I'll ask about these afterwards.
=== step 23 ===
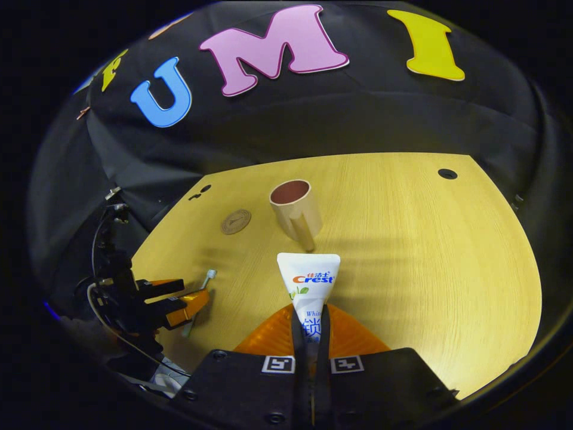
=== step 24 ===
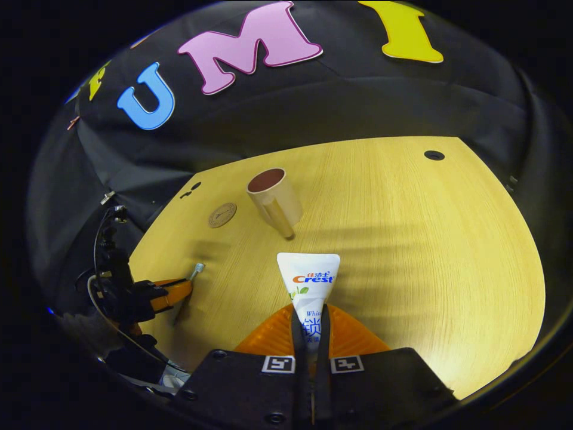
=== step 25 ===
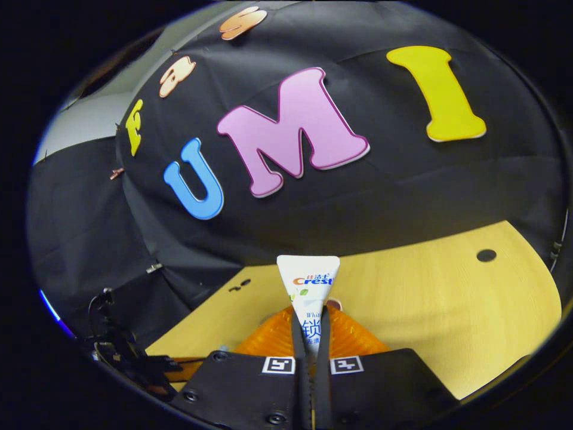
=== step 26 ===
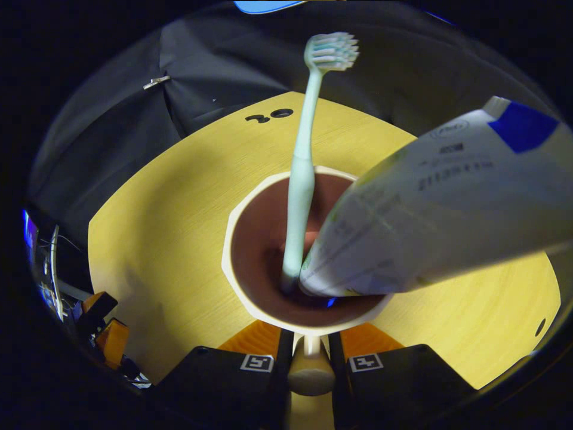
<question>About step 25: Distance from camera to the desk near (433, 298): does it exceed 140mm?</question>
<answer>Yep</answer>
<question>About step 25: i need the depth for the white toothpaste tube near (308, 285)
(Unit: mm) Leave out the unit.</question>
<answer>139</answer>
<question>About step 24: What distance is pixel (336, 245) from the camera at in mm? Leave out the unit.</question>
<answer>291</answer>
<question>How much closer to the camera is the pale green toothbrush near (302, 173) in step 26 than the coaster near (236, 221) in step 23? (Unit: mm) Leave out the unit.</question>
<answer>413</answer>
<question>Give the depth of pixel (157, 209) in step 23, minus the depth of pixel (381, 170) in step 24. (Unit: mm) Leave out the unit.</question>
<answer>590</answer>
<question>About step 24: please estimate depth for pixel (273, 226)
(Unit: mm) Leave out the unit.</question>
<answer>373</answer>
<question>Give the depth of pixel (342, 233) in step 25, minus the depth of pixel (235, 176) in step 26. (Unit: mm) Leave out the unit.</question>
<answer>238</answer>
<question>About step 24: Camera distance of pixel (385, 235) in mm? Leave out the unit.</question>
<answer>267</answer>
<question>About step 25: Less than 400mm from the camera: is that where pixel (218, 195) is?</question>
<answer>Nope</answer>
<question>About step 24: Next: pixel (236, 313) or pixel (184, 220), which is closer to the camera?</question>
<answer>pixel (236, 313)</answer>
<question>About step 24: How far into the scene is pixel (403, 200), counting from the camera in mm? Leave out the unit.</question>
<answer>303</answer>
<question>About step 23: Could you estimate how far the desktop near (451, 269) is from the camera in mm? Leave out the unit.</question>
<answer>201</answer>
